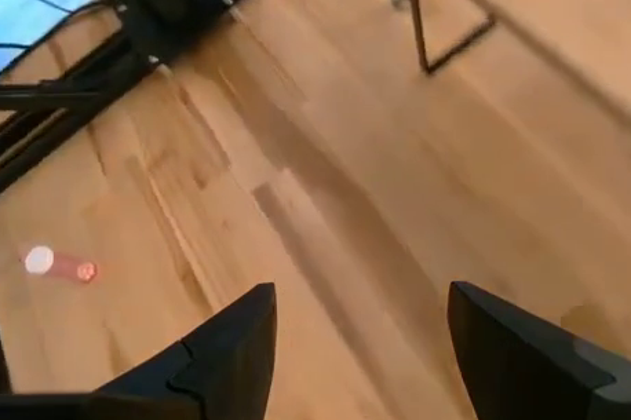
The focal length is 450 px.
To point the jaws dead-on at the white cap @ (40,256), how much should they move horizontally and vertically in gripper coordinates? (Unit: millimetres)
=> Aligning the claw with the white cap @ (40,256) in the end effector's frame takes 275 mm left and 116 mm down.
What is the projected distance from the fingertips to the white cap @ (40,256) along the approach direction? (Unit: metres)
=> Approx. 0.274 m.
